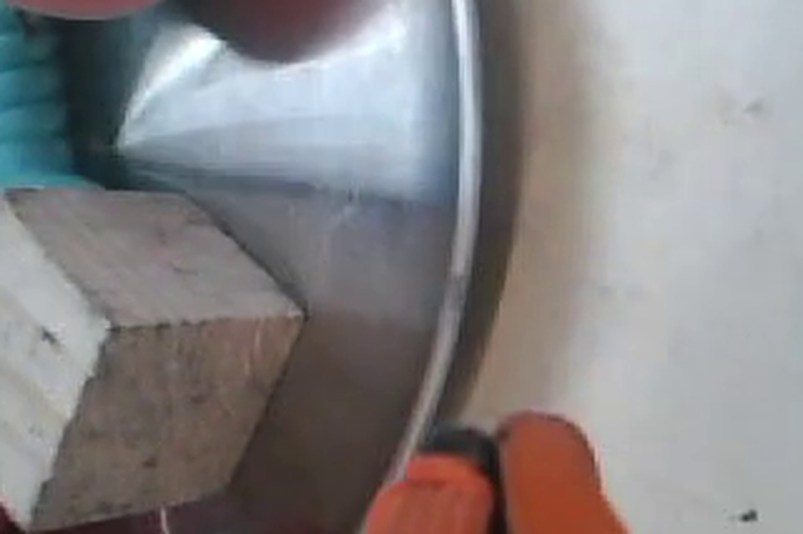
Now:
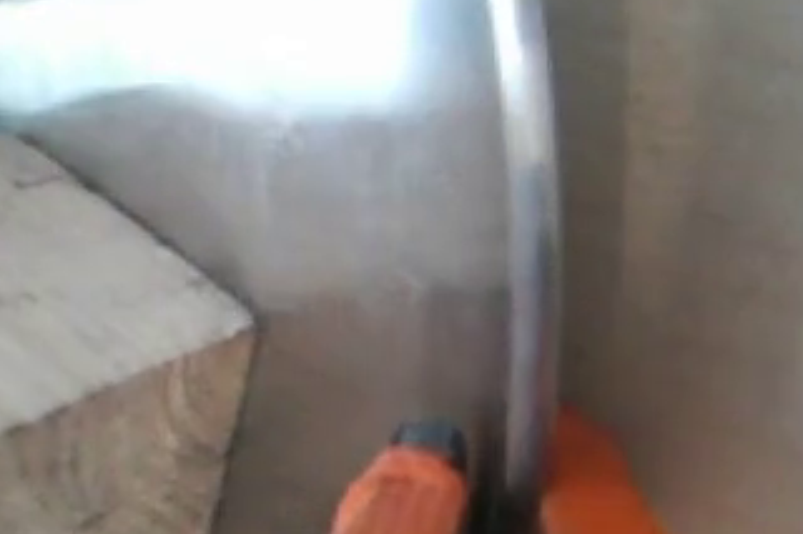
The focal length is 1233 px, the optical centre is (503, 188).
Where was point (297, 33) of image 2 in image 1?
out of view
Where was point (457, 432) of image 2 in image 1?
on the gripper
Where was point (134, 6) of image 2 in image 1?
out of view
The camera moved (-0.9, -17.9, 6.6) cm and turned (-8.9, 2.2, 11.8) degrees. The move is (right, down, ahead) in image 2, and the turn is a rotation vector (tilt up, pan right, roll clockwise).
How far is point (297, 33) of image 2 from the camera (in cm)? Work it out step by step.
In image 1: out of view, so can't triangulate
Estimated depth ≈ 12.2 cm
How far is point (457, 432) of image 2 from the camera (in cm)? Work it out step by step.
In image 1: it moves with the camera, so can't triangulate
Estimated depth ≈ 11.3 cm
